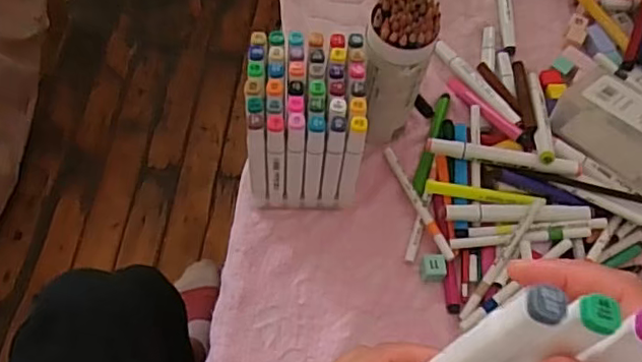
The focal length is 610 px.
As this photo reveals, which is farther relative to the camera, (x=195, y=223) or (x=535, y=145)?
(x=195, y=223)

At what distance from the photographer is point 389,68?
1.860 feet

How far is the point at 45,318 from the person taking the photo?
0.520 metres

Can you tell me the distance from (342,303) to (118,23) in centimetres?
107.4

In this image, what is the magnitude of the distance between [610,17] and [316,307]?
0.514 metres

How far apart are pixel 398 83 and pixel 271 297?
0.239 m

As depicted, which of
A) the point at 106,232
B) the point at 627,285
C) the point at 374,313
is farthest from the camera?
the point at 106,232

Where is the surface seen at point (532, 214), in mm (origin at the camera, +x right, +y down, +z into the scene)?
(209, 33, 605)

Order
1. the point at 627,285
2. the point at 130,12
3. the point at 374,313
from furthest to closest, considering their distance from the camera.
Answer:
1. the point at 130,12
2. the point at 374,313
3. the point at 627,285

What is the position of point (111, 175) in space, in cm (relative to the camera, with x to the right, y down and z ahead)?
(-42.5, -1.1, 123.9)

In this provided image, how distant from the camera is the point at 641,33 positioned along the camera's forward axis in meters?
0.724

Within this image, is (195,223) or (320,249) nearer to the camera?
(320,249)

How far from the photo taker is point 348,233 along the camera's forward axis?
62.7 cm

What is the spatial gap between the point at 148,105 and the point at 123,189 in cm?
20.8

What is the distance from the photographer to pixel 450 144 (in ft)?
2.118

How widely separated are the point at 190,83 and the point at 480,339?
118.2 centimetres

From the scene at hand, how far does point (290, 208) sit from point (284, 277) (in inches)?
3.02

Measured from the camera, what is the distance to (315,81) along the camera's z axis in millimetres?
521

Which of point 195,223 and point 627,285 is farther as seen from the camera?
point 195,223

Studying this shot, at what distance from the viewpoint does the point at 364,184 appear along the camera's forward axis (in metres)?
0.650

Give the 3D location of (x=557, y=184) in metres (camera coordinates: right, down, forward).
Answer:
(0.246, 0.004, 0.638)

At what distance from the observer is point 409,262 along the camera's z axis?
2.012 ft

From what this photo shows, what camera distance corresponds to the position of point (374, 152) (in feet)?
2.218
